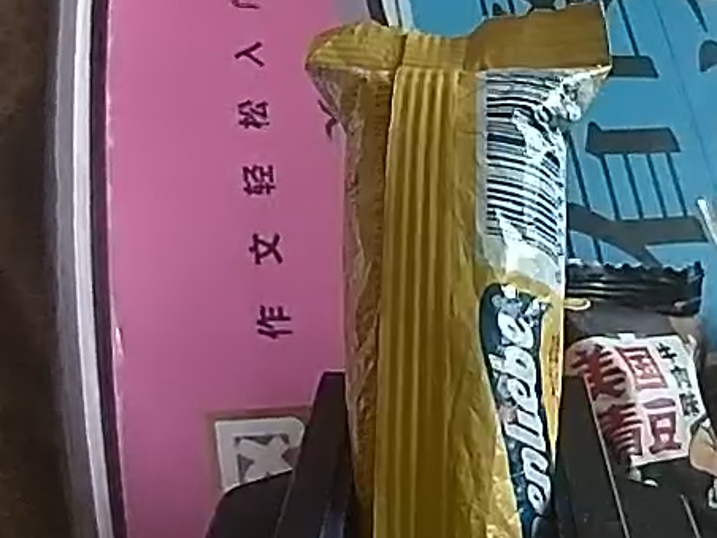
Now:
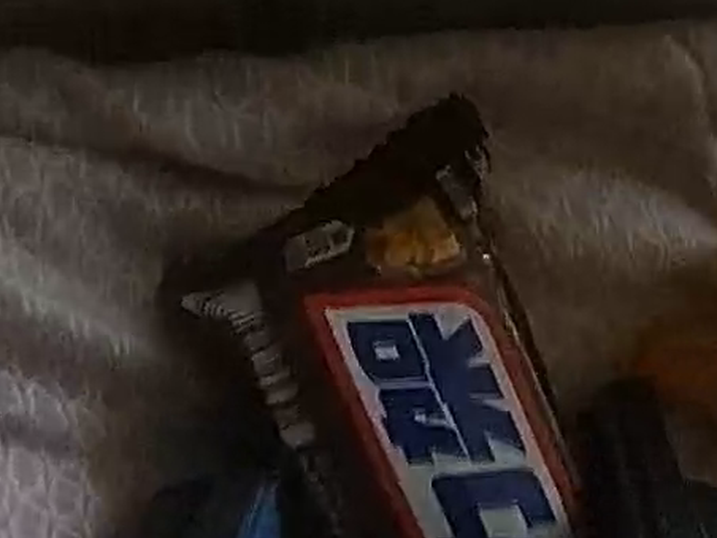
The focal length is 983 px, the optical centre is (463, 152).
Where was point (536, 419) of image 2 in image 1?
out of view
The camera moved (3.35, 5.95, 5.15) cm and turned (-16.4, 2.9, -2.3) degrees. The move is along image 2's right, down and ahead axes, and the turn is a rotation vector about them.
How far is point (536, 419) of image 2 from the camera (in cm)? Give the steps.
In image 1: out of view, so can't triangulate
Estimated depth ≈ 9.4 cm
